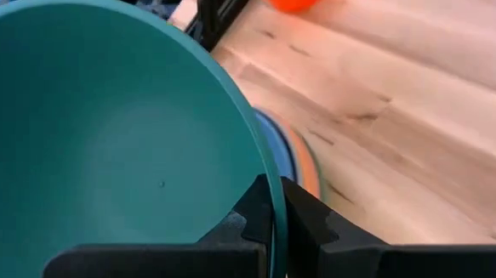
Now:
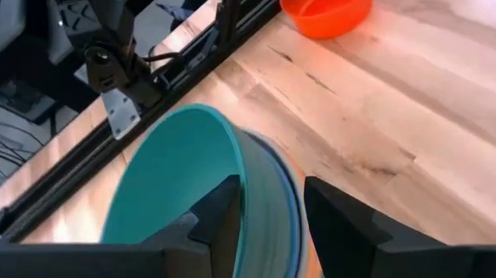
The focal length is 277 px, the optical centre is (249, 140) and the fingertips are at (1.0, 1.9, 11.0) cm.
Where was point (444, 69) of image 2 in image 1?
[405, 17]
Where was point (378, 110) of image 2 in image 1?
[355, 66]
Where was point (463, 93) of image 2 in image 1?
[423, 37]
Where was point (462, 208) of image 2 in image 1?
[438, 136]
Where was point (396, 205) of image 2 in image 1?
[381, 144]
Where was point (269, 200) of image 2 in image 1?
[268, 147]
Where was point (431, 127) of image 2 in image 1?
[401, 71]
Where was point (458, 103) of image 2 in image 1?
[419, 45]
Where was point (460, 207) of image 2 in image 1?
[436, 135]
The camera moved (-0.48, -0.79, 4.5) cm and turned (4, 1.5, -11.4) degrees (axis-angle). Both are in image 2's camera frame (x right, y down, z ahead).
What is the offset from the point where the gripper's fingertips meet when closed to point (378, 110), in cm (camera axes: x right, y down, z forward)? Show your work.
In image 1: (355, 66)
Lens distortion: small
With the camera's turn undone = (355, 66) rotated by (-4, -1.5, 11.4) degrees = (356, 108)
Disparity in x = 356 - 378 = -22 px
Pixels from centre = 356 - 249 = 107 px
Depth = (focal length * move right - pixels from centre * move ahead) / disparity = (277 * (-0.48) - 107 * 4.5) / (-22) = (-132.96 - 481.5) / (-22) = -614.46 / (-22) = 27.9 cm
Right of the camera = (x - centre x) * depth / focal length = (378 - 249) * 27.9 / 277 = 13.0 cm
Down from the camera = (y - centre y) * depth / focal length = (110 - 140) * 27.9 / 277 = -3.0 cm
Offset = (right, down, depth) - fingertips = (13.0, -3.0, 27.9) - (1.0, 1.9, 11.0) = (12.0, -4.9, 16.9) cm
Would closing now pinch that exact spot? no
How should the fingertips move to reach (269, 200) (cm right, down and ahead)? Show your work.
In image 1: (268, 147)
Lens distortion: small
With the camera's turn undone = (268, 147) rotated by (-4, -1.5, 11.4) degrees = (257, 169)
Disparity in y = 169 - 200 = -31 px
Pixels from centre = 169 - 140 = 29 px
Depth = (focal length * move down - pixels from centre * move ahead) / disparity = (277 * (-0.79) - 29 * 4.5) / (-31) = (-218.83 - 130.5) / (-31) = -349.33 / (-31) = 11.3 cm
Right of the camera = (x - centre x) * depth / focal length = (269 - 249) * 11.3 / 277 = 0.8 cm
Down from the camera = (y - centre y) * depth / focal length = (200 - 140) * 11.3 / 277 = 2.4 cm
Offset = (right, down, depth) - fingertips = (0.8, 2.4, 11.3) - (1.0, 1.9, 11.0) = (-0.2, 0.5, 0.3) cm
Would closing now pinch that exact spot? yes
